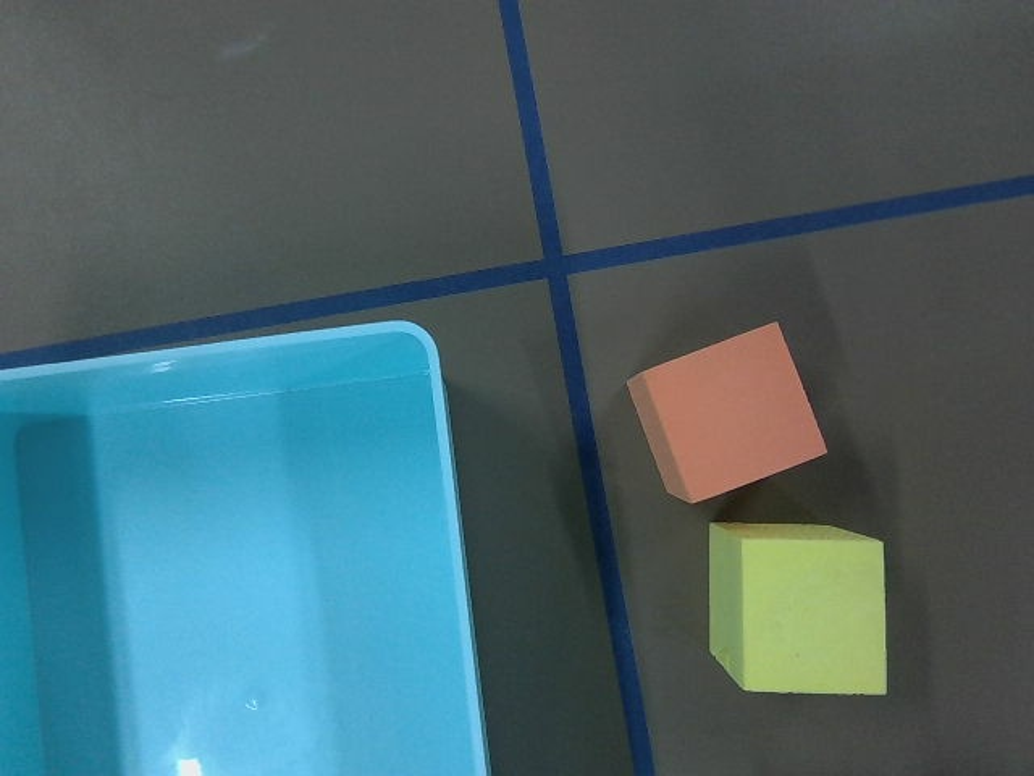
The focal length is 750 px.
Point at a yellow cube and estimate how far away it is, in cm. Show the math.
Position in the image: (798, 602)
Endpoints: (710, 609), (884, 609)
Apparent span = 884 - 710 = 174 px
Real span ≈ 7.8 cm
Depth = focal length * real span / apparent span = 750 * 7.8 / 174 = 33.6 cm
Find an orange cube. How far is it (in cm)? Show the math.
Position in the image: (727, 416)
Endpoints: (701, 349), (750, 481)
Apparent span = sqrt((750 - 701)^2 + (481 - 349)^2) = 141 px
Real span ≈ 6.0 cm
Depth = focal length * real span / apparent span = 750 * 6.0 / 141 = 31.9 cm
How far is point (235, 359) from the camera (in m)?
0.298
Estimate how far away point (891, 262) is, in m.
0.382
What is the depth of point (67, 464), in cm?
38.3
